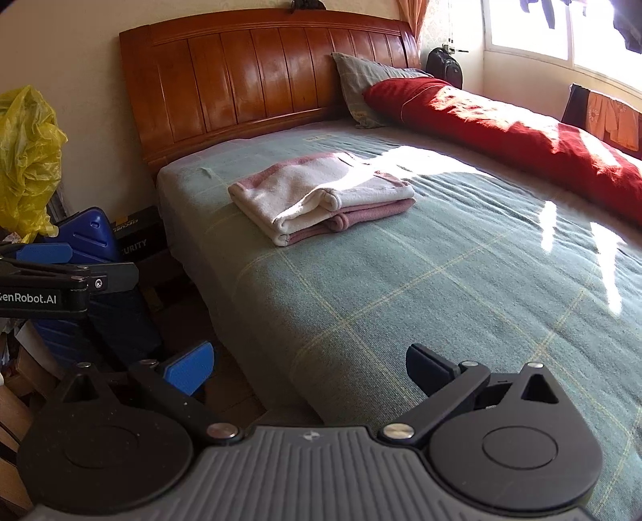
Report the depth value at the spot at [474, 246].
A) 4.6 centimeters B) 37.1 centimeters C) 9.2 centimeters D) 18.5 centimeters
B) 37.1 centimeters

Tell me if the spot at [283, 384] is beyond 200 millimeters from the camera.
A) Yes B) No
A) Yes

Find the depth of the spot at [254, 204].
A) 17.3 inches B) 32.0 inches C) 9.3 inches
A) 17.3 inches

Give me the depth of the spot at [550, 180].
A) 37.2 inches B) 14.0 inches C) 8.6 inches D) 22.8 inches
D) 22.8 inches

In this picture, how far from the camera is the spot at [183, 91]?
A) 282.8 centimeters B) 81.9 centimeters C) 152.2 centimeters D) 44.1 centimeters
B) 81.9 centimeters

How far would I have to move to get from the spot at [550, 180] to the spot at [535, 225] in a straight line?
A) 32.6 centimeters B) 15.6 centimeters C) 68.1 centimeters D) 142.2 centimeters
A) 32.6 centimeters

